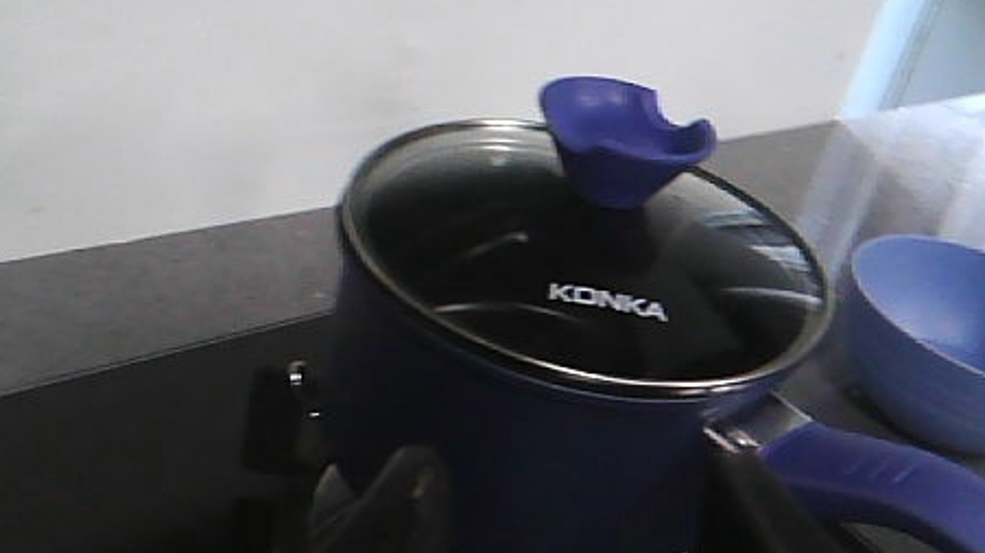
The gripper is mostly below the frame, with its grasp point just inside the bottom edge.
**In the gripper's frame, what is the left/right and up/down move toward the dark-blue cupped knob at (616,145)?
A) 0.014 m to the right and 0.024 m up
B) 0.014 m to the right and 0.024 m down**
B) 0.014 m to the right and 0.024 m down

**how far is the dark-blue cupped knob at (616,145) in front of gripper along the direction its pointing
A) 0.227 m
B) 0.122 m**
A) 0.227 m

